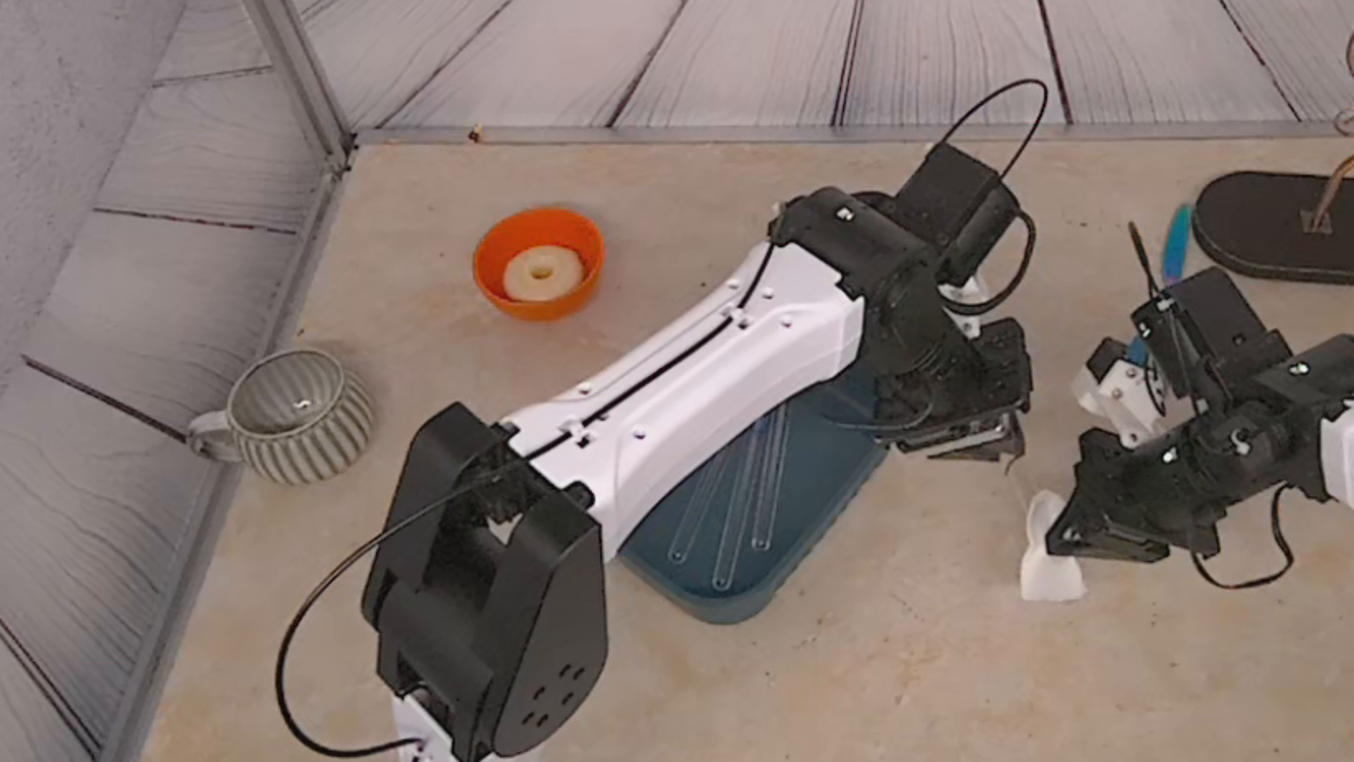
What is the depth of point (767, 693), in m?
0.885
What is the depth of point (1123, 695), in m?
0.880
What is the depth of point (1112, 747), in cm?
85.5
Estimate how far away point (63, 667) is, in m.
0.859
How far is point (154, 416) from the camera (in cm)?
96.1
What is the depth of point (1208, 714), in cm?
87.4
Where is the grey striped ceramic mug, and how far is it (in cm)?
(269, 423), 100.8 cm
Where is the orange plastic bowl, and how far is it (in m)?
(536, 263), 1.086 m
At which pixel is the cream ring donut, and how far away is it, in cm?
(533, 272), 107.7 cm
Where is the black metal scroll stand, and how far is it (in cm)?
(1346, 230), 112.9 cm
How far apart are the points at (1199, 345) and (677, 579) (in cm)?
43.1
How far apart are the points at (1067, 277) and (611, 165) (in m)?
0.618
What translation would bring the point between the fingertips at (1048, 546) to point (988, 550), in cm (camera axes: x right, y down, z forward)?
-2.9, 3.0, 10.5
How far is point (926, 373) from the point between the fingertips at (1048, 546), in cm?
20.3
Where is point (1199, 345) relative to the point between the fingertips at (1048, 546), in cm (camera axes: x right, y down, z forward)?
6.7, -14.9, -13.0
